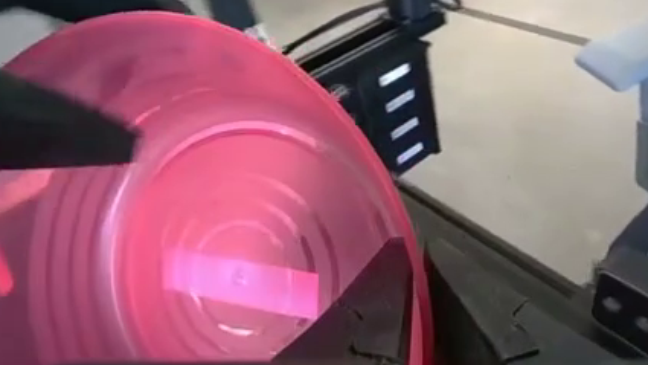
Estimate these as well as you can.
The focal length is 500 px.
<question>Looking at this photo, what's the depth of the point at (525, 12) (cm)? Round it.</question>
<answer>I'd say 258 cm.</answer>
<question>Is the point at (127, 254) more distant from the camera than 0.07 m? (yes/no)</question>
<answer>yes</answer>
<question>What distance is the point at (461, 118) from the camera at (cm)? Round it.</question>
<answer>The depth is 196 cm.</answer>
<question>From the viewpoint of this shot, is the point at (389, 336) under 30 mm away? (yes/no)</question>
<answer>no</answer>
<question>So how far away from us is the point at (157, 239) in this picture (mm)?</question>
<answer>151 mm.</answer>
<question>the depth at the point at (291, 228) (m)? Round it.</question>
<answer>The point at (291, 228) sits about 0.14 m away.</answer>
